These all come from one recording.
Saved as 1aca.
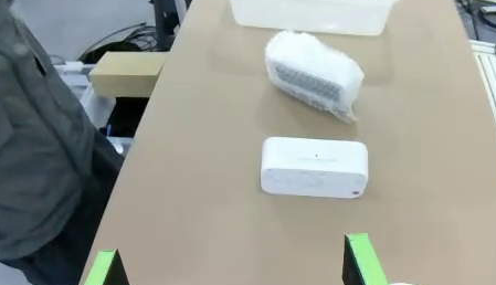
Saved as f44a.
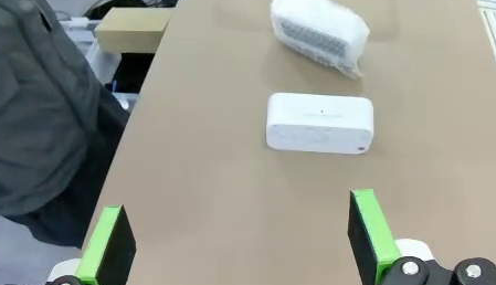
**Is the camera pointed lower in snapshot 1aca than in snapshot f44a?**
no

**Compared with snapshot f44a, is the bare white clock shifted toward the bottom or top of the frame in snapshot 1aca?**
bottom

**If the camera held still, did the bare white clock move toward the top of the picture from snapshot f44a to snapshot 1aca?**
no

